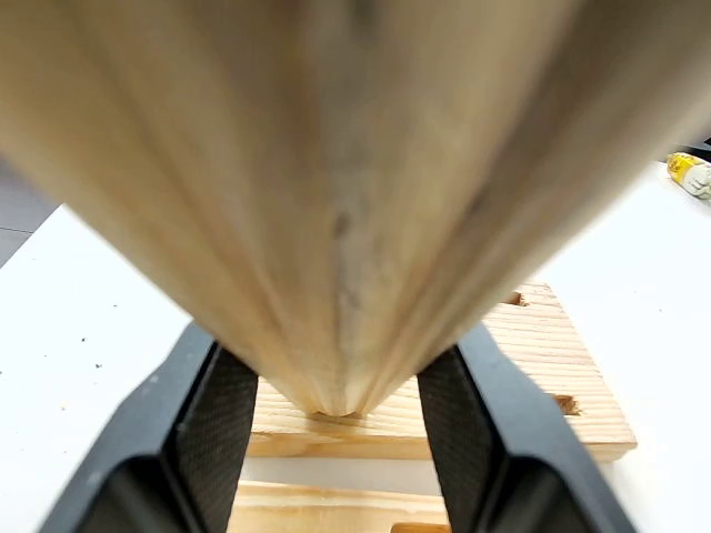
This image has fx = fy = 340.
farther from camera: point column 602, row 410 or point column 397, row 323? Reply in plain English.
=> Point column 602, row 410, by depth.
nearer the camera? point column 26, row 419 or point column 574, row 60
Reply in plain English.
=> Pretty sure it's point column 574, row 60.
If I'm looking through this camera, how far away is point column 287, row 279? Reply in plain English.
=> 5.2 centimeters, roughly.
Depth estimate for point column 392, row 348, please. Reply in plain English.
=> Estimated at 6.8 centimeters.
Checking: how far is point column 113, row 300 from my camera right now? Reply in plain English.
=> 21.4 centimeters.
